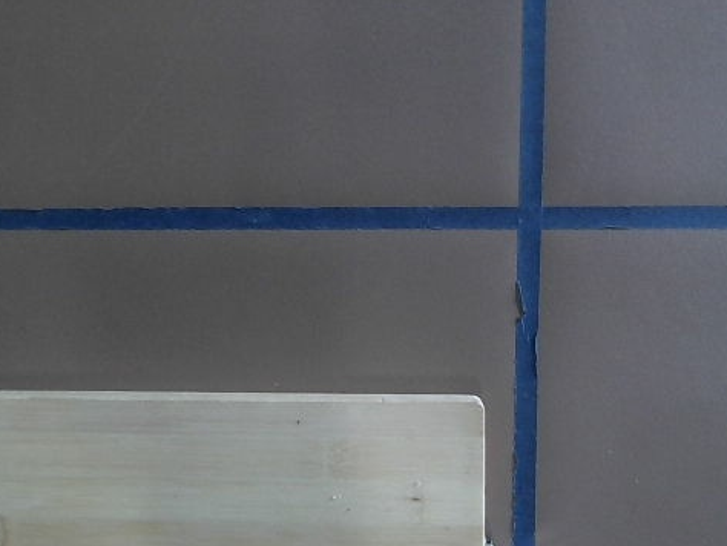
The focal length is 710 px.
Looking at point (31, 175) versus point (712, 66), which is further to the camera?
point (31, 175)

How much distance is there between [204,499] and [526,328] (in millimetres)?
163

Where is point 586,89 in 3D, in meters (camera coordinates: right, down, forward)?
(0.099, -0.081, 0.315)

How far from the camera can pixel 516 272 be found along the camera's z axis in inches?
12.51

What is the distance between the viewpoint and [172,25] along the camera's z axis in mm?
327

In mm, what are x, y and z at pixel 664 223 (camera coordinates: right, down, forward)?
(134, -22, 313)

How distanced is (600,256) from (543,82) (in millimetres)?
82

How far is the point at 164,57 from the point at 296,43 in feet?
0.198

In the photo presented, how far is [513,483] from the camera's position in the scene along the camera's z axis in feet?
1.044

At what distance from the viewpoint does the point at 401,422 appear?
1.013 ft

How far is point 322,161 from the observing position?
0.323m

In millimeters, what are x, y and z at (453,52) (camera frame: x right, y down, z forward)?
(40, -98, 319)

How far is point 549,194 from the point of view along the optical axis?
31.6 centimetres

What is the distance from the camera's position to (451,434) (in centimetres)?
30.7

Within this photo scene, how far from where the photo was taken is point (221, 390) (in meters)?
0.326

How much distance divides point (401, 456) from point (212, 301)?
0.363 feet

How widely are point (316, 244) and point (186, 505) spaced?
0.130 metres

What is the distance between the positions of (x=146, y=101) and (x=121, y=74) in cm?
1.7

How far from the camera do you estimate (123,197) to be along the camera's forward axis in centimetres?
32.9

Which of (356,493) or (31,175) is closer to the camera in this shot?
(356,493)

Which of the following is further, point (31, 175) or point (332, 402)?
point (31, 175)
